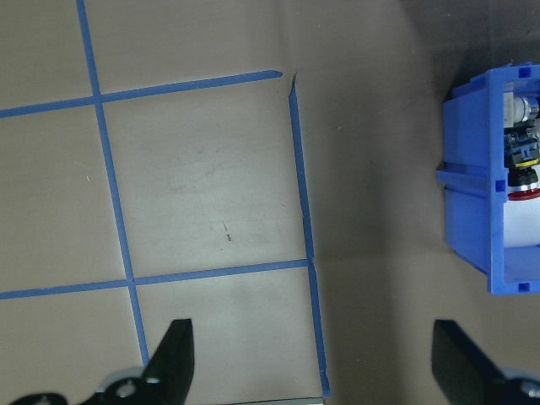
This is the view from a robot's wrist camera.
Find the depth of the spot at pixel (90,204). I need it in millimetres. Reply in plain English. I'd estimate 507 millimetres.
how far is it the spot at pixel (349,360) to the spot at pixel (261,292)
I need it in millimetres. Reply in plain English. About 150 millimetres.
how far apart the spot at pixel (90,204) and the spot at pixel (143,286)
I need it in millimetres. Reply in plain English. Somewhere around 127 millimetres.
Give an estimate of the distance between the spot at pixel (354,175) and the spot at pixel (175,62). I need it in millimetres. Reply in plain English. Somewhere around 260 millimetres.
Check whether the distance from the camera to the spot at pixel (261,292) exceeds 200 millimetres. yes
